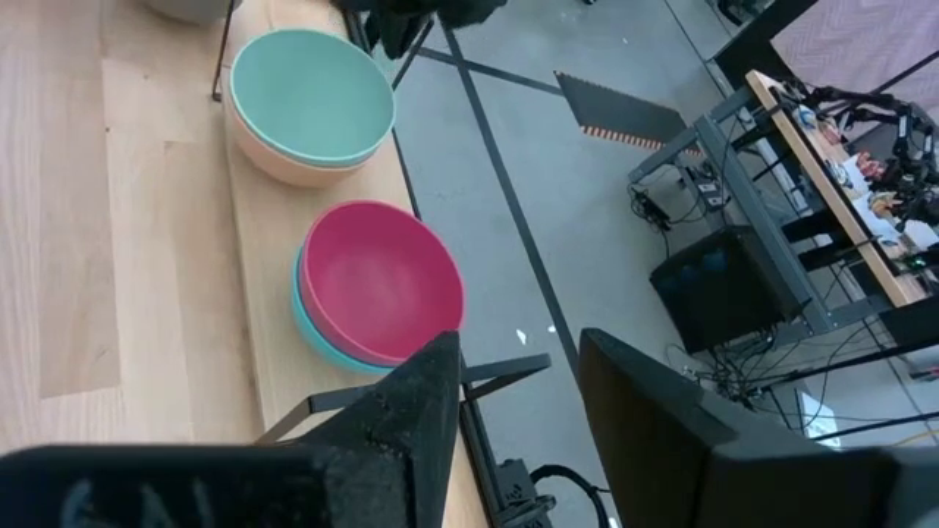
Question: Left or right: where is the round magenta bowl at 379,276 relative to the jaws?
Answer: From what I can see, left.

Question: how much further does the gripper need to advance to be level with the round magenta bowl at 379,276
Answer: The round magenta bowl at 379,276: 31.9 centimeters.

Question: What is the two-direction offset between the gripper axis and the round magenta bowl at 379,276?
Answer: It's 9.8 centimeters to the left and 11.0 centimeters down in the gripper's frame.

